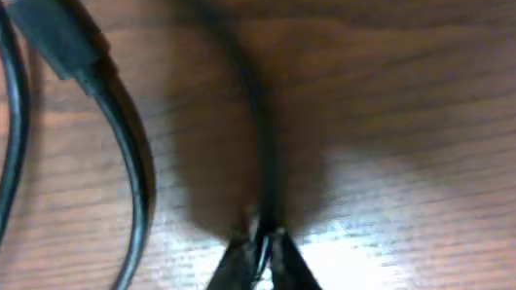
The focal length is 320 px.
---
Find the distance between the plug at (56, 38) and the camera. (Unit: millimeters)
Somewhere near 77 mm.
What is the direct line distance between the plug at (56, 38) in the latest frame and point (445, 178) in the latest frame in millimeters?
107 mm
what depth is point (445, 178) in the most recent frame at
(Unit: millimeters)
Point (445, 178) in the most recent frame sits about 85 mm away.
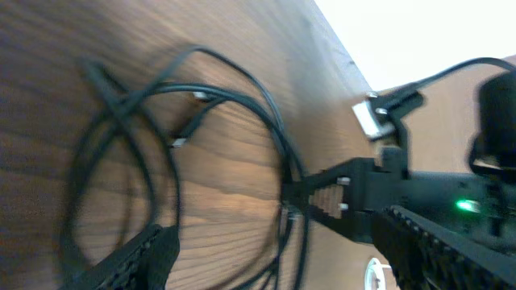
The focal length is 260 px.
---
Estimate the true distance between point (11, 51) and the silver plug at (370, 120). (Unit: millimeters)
They're about 237 mm apart.
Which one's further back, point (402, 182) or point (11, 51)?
Point (402, 182) is more distant.
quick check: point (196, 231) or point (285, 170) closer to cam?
I'd say point (196, 231).
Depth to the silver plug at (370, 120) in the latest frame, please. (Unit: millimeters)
I'd say 233 mm.
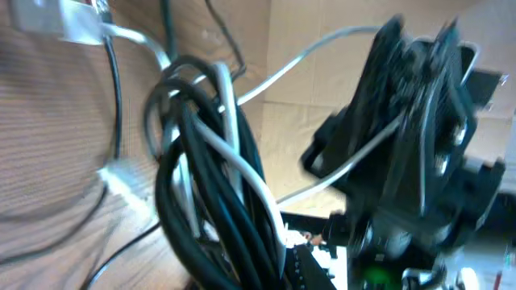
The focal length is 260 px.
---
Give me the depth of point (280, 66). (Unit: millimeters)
Roughly 730 mm from the viewpoint.
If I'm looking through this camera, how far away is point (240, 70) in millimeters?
Maybe 564 mm.
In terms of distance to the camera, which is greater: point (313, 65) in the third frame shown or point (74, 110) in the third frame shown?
point (313, 65) in the third frame shown
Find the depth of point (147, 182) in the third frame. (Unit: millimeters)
Roughly 316 mm from the viewpoint.
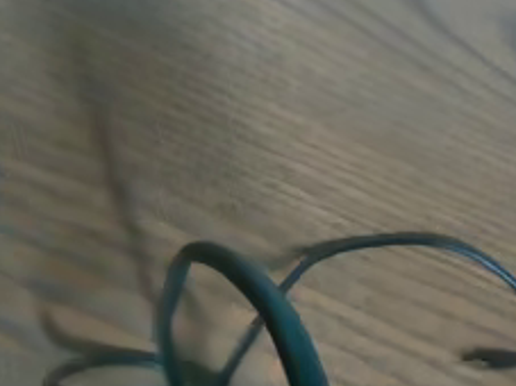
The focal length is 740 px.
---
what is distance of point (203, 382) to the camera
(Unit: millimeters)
It's 306 mm away.
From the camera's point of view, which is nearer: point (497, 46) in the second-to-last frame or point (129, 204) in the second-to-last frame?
Point (129, 204) in the second-to-last frame, it seems.
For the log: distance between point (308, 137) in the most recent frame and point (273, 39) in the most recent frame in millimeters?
Straight line: 50 mm.
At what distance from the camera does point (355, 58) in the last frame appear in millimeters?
376 mm.
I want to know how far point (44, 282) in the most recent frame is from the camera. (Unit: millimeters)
I'd estimate 287 mm.
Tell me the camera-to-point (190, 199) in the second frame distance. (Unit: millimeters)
Estimated at 174 mm.
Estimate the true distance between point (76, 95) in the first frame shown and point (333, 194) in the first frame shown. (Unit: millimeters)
~75 mm
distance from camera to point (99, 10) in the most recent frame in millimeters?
Close to 319 mm.
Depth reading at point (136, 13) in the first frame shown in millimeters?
The depth is 76 mm.
